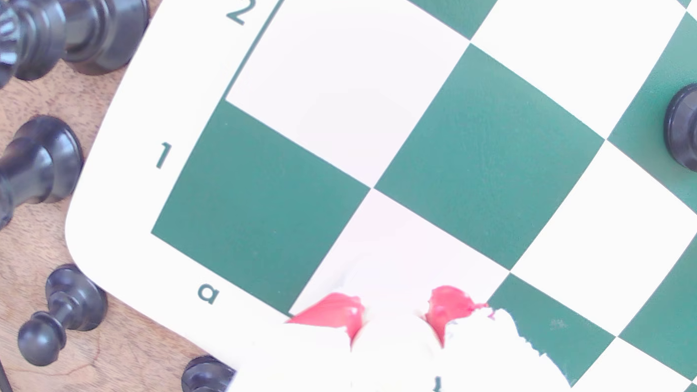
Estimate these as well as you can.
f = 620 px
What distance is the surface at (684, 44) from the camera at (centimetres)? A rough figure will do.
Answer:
12 cm
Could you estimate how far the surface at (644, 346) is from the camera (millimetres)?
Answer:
141 mm
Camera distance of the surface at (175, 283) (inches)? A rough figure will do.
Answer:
5 in
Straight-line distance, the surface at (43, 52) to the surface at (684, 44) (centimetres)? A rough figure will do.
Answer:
13 cm
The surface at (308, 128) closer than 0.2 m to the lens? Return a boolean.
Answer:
True
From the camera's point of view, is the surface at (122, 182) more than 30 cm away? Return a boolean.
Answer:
False
